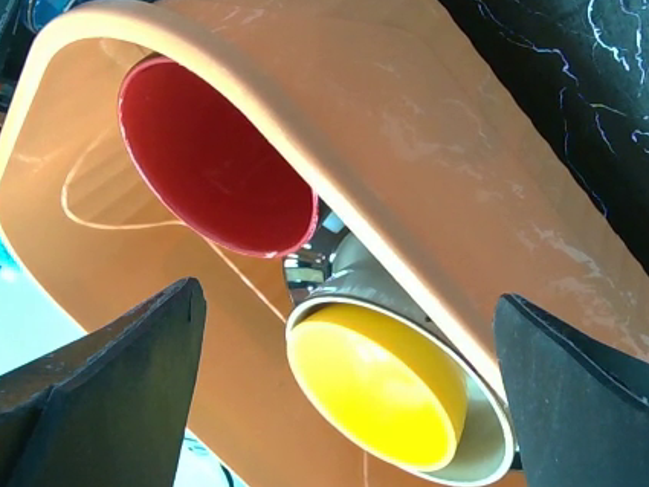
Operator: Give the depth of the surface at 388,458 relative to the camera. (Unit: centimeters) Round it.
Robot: 37
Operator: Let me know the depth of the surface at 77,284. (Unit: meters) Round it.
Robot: 0.39
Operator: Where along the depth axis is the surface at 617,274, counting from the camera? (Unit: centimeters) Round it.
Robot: 28
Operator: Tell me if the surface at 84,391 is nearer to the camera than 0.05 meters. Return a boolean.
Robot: False
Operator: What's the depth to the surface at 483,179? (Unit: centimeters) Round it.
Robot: 24
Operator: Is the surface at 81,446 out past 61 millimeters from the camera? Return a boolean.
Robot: True
